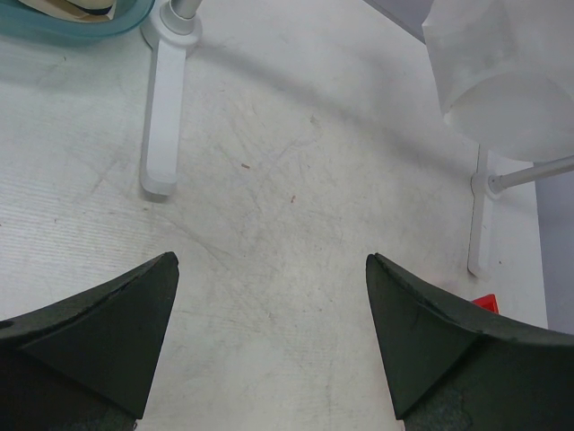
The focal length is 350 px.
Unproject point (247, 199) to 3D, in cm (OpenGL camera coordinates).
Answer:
(-4.3, 2.2, -40.1)

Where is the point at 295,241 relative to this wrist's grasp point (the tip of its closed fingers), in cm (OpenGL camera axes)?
(1.7, -0.9, -27.7)

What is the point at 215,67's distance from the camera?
1.345 feet

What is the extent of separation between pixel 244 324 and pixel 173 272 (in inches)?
9.75

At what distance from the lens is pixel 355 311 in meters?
0.456

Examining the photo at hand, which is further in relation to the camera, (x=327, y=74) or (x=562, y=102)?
(x=327, y=74)

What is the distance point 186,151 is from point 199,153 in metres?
0.015

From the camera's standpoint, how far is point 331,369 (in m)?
0.421

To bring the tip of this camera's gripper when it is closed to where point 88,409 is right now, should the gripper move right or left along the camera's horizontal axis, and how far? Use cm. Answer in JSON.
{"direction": "left", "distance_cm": 4.1}

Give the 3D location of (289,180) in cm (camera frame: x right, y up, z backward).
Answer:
(0.5, 4.9, -43.7)

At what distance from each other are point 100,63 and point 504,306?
736mm

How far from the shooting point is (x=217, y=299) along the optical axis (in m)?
0.364

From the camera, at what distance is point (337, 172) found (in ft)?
1.582

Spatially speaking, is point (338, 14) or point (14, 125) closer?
point (14, 125)

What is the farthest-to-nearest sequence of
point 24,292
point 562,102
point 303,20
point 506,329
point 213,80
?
point 303,20
point 213,80
point 562,102
point 24,292
point 506,329

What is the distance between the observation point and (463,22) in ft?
1.203

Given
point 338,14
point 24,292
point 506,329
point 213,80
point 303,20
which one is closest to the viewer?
point 506,329

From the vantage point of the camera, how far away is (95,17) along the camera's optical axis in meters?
0.294

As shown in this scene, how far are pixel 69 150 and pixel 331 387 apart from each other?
37.5 cm

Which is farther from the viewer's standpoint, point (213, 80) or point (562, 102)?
point (213, 80)

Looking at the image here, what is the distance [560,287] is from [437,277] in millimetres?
436

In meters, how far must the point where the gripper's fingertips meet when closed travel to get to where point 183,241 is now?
0.228

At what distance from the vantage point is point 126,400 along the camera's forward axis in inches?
3.97

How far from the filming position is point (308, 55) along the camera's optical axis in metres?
0.492

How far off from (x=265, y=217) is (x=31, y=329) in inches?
13.49

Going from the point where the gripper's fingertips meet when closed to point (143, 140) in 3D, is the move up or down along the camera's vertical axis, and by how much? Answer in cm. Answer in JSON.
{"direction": "up", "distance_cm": 9.4}

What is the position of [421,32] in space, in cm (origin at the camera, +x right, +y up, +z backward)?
(25.1, 34.2, -63.9)
